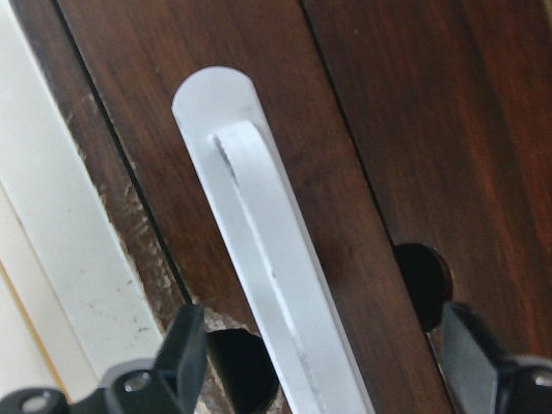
Can you see the long white bar handle?
=> Yes
